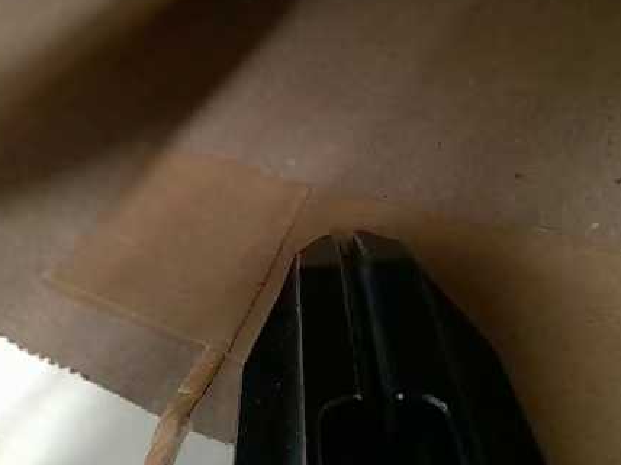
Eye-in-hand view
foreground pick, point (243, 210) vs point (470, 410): Point (470, 410).
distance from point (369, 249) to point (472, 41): 7.0 cm.
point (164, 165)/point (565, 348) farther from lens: Point (164, 165).
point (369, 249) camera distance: 8.5 cm.
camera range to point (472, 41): 12.9 cm.
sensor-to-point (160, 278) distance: 10.9 cm.
